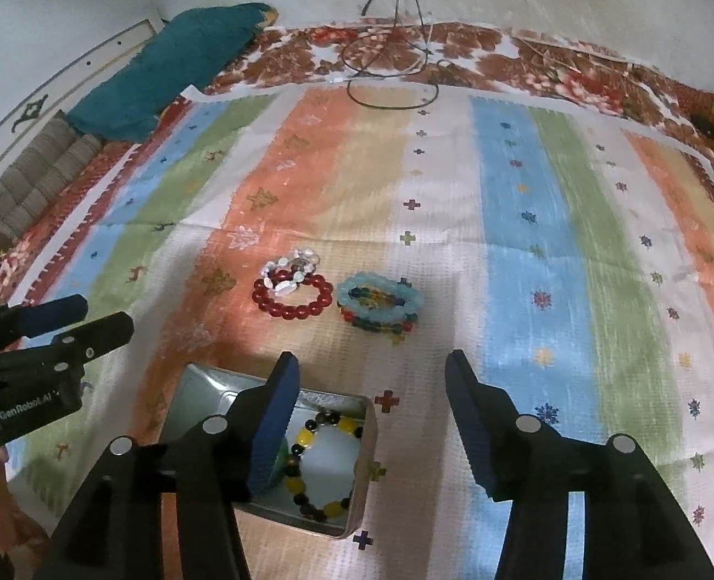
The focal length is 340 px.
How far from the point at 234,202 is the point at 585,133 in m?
0.607

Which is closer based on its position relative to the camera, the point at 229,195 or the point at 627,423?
the point at 627,423

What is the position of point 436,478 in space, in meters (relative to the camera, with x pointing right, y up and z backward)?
(0.057, -0.141, -0.219)

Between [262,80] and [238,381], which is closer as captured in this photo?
[238,381]

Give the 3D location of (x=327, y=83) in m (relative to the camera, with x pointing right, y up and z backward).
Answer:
(-0.067, 0.427, -0.605)

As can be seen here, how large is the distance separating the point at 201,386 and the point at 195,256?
0.184 m

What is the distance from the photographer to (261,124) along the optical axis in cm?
52.9

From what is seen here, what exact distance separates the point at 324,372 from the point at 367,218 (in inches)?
7.21

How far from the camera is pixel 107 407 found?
260 millimetres

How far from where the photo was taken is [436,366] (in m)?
0.272

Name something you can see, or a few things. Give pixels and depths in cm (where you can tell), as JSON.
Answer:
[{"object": "light-blue bracelet", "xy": [381, 296]}, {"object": "open metal tin", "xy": [362, 469]}, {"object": "yellow-and-black beaded bracelet", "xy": [324, 464]}, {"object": "red beaded bracelet", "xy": [294, 299]}, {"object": "striped bedspread", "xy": [516, 195], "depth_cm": 37.8}, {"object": "pale shell bracelet", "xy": [291, 272]}]

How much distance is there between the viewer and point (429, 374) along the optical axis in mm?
269

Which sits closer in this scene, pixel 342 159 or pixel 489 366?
pixel 489 366

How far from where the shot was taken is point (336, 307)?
0.319 m

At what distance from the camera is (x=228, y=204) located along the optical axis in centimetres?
41.3

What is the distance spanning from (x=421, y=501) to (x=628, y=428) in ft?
0.637

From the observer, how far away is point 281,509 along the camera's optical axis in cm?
21.7

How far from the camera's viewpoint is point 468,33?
0.649 meters
